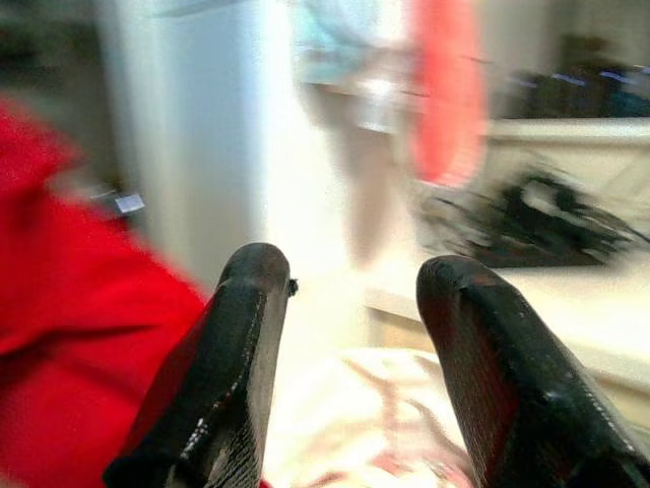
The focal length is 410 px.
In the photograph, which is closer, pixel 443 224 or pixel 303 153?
pixel 303 153

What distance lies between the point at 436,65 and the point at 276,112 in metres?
0.162

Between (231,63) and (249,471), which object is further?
(231,63)

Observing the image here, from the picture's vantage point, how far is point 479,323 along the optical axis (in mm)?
69

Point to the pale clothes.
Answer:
(356,406)

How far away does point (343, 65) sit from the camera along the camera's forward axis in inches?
16.59

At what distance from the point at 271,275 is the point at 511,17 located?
0.996 meters

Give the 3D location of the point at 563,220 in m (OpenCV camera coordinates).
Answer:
(0.479, -0.038, 0.817)

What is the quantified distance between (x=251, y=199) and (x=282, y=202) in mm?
34

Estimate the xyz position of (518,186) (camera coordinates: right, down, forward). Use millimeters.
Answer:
(400, -107, 840)

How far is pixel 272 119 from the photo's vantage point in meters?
0.394

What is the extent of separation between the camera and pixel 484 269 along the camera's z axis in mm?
85

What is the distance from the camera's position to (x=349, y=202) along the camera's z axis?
1.720 feet

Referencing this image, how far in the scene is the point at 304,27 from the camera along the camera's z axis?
0.401m

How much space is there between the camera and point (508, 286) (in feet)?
0.253

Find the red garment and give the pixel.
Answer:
(70, 305)

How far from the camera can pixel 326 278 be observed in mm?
512

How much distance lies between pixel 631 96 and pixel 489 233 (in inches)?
23.21

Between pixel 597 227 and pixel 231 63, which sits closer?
pixel 231 63
